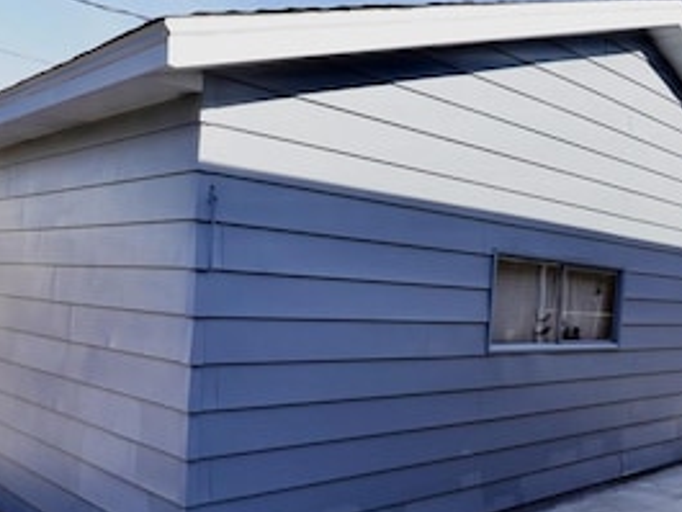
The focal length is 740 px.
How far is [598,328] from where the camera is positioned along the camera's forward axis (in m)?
6.15

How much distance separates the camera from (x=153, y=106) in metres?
4.01

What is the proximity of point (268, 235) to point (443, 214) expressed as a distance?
131cm

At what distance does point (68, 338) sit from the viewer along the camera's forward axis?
4648 mm

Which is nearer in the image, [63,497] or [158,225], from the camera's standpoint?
[158,225]

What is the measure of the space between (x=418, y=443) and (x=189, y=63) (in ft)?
8.56

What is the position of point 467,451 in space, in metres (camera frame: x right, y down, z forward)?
(0.88, 1.35, 4.89)

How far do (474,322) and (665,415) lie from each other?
10.9 ft

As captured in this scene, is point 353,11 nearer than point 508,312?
Yes

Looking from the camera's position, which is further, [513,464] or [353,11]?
[513,464]

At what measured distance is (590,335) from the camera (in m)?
6.08

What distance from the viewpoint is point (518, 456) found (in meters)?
5.29

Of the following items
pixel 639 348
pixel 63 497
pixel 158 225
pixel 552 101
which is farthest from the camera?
pixel 639 348

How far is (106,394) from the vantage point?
13.9 feet

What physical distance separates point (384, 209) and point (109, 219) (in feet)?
5.00

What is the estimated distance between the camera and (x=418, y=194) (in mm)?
4524

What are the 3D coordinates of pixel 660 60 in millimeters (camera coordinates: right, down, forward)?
(2880, -1738, 6531)

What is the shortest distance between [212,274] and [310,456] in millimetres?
1176

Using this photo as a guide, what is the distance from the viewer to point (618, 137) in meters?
6.08

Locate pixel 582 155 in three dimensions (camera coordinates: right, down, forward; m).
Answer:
(1.93, -0.78, 5.74)

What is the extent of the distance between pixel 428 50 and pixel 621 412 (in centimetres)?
373

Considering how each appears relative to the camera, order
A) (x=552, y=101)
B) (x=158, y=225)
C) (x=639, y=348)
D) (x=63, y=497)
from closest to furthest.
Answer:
(x=158, y=225)
(x=63, y=497)
(x=552, y=101)
(x=639, y=348)

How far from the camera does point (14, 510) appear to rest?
525 cm
